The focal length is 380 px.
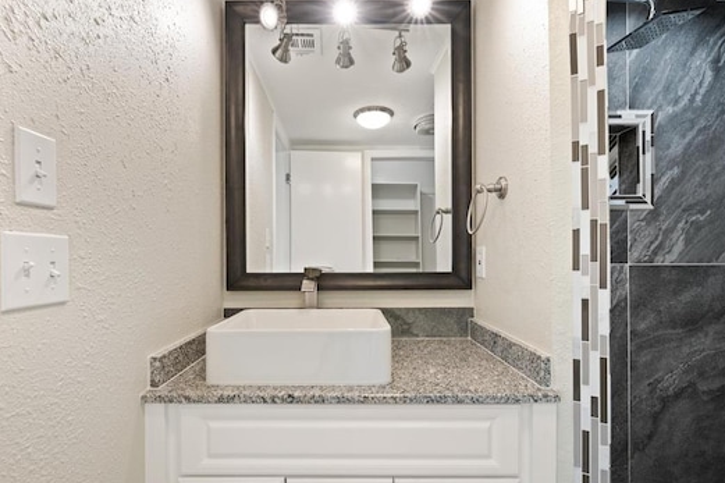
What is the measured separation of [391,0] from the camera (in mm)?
1491

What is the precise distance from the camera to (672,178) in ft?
5.29

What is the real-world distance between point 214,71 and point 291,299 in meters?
0.89

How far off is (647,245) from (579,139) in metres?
1.01

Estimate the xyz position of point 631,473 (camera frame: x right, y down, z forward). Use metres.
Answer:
(1.09, 0.95, 1.57)

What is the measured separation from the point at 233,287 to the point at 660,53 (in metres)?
1.95

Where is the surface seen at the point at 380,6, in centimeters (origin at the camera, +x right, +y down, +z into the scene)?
(6, -89, 149)

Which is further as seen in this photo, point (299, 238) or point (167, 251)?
point (299, 238)

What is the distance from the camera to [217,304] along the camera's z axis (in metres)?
1.39

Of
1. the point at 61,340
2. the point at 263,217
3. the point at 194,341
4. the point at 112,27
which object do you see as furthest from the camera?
the point at 263,217

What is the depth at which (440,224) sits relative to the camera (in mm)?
1484

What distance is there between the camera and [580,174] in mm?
889

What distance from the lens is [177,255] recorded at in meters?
1.06

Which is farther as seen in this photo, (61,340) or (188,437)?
(188,437)

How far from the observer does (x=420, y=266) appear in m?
1.48

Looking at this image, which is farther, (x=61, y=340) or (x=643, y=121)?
(x=643, y=121)

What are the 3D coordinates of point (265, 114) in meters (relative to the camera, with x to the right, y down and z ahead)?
(-0.39, -0.50, 1.52)

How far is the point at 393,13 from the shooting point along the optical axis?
1496 millimetres

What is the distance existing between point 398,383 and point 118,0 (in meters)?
1.08

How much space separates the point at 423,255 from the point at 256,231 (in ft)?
2.15

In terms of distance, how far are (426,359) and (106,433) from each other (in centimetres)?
85

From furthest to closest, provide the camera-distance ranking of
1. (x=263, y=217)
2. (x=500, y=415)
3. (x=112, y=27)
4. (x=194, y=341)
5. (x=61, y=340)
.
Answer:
(x=263, y=217)
(x=194, y=341)
(x=500, y=415)
(x=112, y=27)
(x=61, y=340)

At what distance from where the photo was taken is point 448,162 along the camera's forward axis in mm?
1493
